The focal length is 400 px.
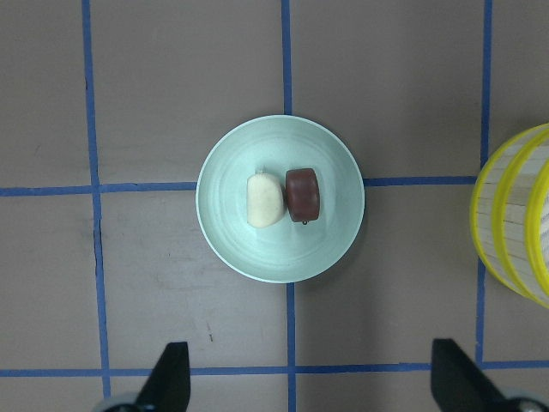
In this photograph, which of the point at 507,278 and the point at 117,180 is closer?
the point at 507,278

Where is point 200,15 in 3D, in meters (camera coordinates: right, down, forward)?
(-0.094, -0.229, 0.480)

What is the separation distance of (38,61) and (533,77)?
608 millimetres

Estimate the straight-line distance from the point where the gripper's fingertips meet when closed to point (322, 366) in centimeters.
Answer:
38.3

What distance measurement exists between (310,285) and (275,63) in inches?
10.95

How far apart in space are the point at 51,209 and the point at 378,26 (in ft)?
1.522

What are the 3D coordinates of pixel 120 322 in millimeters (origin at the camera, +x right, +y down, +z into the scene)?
(-202, 150, 508)

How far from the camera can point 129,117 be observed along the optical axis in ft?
1.606

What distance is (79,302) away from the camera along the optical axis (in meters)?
0.507

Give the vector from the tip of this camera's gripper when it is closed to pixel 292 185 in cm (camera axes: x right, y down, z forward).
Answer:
(0.5, -8.1, 29.4)

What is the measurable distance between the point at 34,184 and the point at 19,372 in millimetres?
247

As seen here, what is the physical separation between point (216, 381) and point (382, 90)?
1.388 feet

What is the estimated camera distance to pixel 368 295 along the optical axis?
504 millimetres

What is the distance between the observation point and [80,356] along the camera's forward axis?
0.512 metres

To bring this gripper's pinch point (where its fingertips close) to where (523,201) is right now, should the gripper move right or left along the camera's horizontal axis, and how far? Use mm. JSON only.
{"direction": "right", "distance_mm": 224}

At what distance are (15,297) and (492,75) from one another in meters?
0.659

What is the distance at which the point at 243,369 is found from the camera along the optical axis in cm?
51.1

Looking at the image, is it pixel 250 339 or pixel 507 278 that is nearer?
pixel 507 278

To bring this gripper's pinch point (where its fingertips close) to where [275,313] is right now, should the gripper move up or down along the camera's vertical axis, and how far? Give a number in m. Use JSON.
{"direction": "down", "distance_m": 0.080}

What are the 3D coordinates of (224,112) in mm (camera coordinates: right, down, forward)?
(-66, -114, 489)

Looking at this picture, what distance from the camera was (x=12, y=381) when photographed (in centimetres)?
51.5

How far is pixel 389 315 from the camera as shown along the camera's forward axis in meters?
0.505

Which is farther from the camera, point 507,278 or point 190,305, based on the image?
point 190,305

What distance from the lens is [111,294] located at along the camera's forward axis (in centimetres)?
50.6

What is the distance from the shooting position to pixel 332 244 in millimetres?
487
